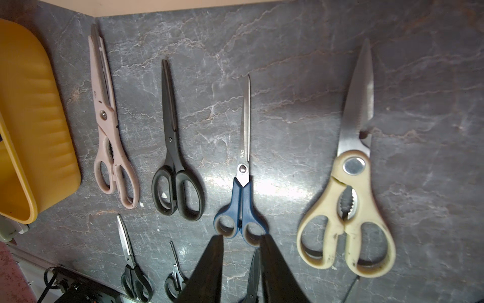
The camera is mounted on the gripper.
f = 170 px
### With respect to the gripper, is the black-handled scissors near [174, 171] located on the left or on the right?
Left

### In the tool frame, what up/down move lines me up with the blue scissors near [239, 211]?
Down by 6 cm

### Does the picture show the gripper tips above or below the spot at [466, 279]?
Above

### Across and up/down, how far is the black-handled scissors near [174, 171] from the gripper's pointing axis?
Left by 8 cm, down by 3 cm

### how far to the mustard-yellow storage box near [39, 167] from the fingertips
28 cm

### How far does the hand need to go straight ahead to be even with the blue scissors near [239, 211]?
8 cm

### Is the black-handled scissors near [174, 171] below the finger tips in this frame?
No

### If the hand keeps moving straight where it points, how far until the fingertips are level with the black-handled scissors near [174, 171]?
11 cm

